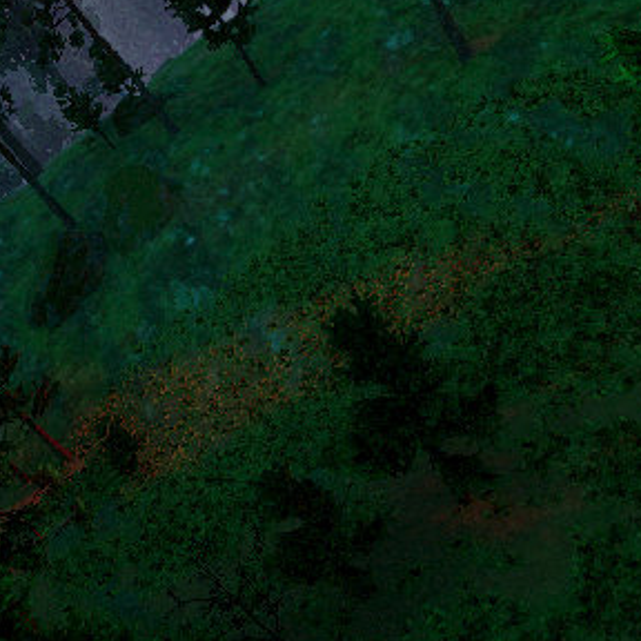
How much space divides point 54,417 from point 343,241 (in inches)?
776

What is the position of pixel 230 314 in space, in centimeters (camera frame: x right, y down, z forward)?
(-497, -29, 3813)

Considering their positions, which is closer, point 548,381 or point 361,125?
point 548,381

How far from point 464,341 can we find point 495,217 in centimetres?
696

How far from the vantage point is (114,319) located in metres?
42.1

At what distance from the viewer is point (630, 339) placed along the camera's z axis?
86.0 feet

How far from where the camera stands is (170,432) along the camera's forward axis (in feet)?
114

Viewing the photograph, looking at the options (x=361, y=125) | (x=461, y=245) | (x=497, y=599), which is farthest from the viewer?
(x=361, y=125)

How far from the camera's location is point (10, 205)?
60.0 m

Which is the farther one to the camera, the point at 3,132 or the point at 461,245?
the point at 3,132

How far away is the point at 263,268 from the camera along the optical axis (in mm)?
39270

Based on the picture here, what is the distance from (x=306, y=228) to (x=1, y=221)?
30.7m

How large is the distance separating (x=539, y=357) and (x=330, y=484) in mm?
9470

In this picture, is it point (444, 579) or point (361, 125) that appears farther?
point (361, 125)

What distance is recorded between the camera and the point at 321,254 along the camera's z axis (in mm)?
37757

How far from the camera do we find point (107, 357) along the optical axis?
4067 centimetres

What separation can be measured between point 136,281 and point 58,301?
6097mm

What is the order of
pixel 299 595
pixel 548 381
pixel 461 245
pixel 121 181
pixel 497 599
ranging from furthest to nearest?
pixel 121 181 → pixel 461 245 → pixel 548 381 → pixel 299 595 → pixel 497 599

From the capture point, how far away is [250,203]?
141 ft

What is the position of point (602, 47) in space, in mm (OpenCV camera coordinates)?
(13627, -13345, 36315)

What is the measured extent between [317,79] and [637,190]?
78.6 feet

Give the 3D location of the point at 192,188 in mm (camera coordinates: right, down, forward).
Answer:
(-8354, -8501, 45322)

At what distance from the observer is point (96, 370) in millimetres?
40694
